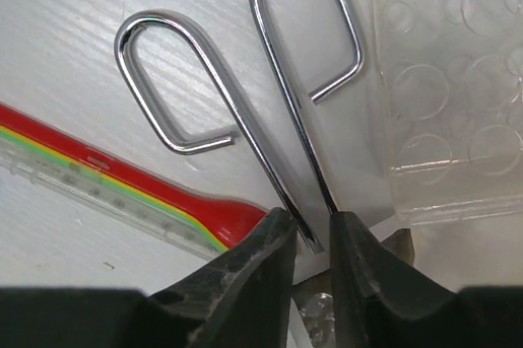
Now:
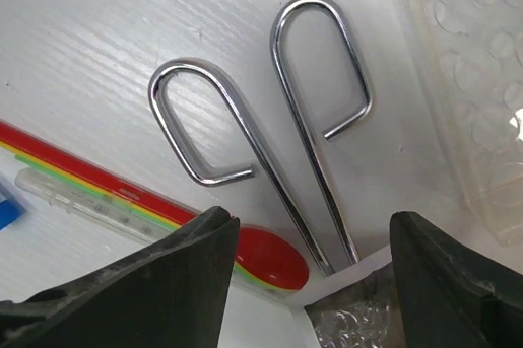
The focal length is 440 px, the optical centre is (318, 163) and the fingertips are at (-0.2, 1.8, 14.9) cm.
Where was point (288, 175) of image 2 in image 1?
[273, 144]
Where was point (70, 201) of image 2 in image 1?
[34, 170]
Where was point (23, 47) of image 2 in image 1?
out of view
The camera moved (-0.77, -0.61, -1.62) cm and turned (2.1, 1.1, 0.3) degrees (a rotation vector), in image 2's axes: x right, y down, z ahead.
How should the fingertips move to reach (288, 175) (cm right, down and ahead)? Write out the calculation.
In image 1: (273, 144)
Lens distortion: small
Corrected for the turn = (273, 144) rotated by (-2.1, -1.1, -0.3) degrees = (264, 160)
Parallax in x = 264 - 288 = -24 px
Pixels from centre = 264 - 318 = -54 px
Depth = (focal length × move right - pixels from centre × move ahead) / parallax = (440 × (-0.77) - (-54) × (-1.62)) / (-24) = (-338.8 - 87.48) / (-24) = -426.28 / (-24) = 17.8 cm
Right of the camera = (x - centre x) × depth / focal length = (288 - 318) × 17.8 / 440 = -1.2 cm
Down from the camera = (y - centre y) × depth / focal length = (175 - 163) × 17.8 / 440 = 0.5 cm
Offset = (right, down, depth) - fingertips = (-1.2, 0.5, 17.8) - (-0.2, 1.8, 14.9) = (-1.0, -1.3, 2.9) cm
Would the fingertips close on that exact spot? no
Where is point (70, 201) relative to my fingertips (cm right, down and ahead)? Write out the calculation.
In image 1: (34, 170)
Lens distortion: small
Corrected for the turn = (34, 170) rotated by (-2.1, -1.1, -0.3) degrees = (22, 188)
Parallax in x = 22 - 70 = -48 px
Pixels from centre = 22 - 318 = -296 px
Depth = (focal length × move right - pixels from centre × move ahead) / parallax = (440 × (-0.77) - (-296) × (-1.62)) / (-48) = (-338.8 - 479.52) / (-48) = -818.32 / (-48) = 17.0 cm
Right of the camera = (x - centre x) × depth / focal length = (70 - 318) × 17.0 / 440 = -9.6 cm
Down from the camera = (y - centre y) × depth / focal length = (201 - 163) × 17.0 / 440 = 1.5 cm
Offset = (right, down, depth) - fingertips = (-9.6, 1.5, 17.0) - (-0.2, 1.8, 14.9) = (-9.4, -0.3, 2.1) cm
Would the fingertips close on that exact spot? no
